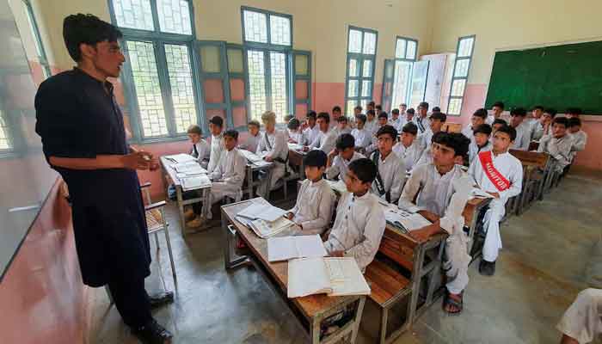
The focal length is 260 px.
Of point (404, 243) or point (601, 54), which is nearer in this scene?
point (404, 243)

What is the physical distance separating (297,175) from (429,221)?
2.71 metres

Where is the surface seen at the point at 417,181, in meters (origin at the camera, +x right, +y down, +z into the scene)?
(1.01, 0.08, 2.23)

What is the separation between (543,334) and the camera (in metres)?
1.85

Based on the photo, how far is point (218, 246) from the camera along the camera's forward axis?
296 centimetres

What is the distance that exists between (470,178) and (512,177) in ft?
3.76

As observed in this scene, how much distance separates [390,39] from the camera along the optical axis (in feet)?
23.7

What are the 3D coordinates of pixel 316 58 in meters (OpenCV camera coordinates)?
(0.37, -2.65, 5.97)

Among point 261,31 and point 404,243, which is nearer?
point 404,243

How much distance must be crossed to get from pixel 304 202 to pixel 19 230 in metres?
1.62

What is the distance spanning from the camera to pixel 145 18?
3.97m

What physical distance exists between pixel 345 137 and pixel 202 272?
203 centimetres

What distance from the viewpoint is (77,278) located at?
6.41 feet

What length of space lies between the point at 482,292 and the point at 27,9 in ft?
17.4

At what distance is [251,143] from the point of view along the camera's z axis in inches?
192

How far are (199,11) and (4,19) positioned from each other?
3697 millimetres

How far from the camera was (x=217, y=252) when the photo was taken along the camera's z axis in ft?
9.35

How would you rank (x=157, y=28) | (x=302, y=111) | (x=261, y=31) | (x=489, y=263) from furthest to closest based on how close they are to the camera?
(x=302, y=111)
(x=261, y=31)
(x=157, y=28)
(x=489, y=263)

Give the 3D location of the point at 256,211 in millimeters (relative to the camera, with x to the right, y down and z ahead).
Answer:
(-357, 316, 2074)

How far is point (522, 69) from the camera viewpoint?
6227mm

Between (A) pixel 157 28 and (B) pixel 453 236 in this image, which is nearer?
(B) pixel 453 236

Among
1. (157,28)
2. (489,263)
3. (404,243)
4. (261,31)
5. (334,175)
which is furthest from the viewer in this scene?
(261,31)

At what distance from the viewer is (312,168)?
79.7 inches
